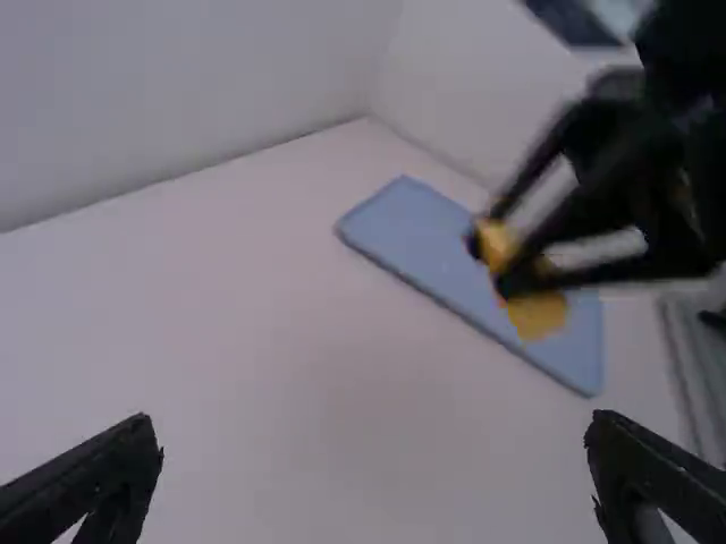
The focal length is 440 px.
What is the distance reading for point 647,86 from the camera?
0.517 ft

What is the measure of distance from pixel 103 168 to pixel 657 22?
1.571ft

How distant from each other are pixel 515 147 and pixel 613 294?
32.7 cm

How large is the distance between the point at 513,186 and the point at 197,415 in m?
0.265

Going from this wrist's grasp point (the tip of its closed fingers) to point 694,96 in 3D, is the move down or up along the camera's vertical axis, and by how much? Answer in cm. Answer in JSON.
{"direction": "up", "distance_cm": 9.2}

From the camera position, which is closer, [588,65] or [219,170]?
[219,170]

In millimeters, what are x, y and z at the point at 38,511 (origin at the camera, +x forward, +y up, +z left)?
(62, -33, 47)

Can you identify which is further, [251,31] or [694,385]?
[694,385]

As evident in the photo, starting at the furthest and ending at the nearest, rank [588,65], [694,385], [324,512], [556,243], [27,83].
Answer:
[588,65]
[694,385]
[27,83]
[324,512]
[556,243]

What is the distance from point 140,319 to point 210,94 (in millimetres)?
304

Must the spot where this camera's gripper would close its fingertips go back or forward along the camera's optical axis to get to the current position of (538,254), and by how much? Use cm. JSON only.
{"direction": "forward", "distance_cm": 8.0}

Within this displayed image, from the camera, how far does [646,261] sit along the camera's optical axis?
0.164m

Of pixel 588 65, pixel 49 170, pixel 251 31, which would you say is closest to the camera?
pixel 49 170

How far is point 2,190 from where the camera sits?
371 millimetres

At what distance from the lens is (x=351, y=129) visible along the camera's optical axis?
87.7cm

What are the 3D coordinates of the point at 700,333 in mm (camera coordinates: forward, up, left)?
(730, -96, -545)

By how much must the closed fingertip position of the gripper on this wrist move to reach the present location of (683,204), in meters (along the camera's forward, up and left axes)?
(0.059, 0.060, -0.109)

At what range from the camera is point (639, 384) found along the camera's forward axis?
59.4cm

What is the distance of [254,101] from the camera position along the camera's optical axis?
610mm

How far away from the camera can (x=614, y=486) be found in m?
0.085

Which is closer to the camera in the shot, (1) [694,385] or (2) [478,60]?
(1) [694,385]

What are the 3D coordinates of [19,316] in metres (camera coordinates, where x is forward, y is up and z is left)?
(0.322, -0.030, 0.259)

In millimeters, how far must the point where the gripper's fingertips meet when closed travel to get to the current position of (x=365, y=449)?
279

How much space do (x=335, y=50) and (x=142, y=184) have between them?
0.390 m

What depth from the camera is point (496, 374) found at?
48.9cm

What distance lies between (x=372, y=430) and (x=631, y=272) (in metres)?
0.260

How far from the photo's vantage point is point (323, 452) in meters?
0.337
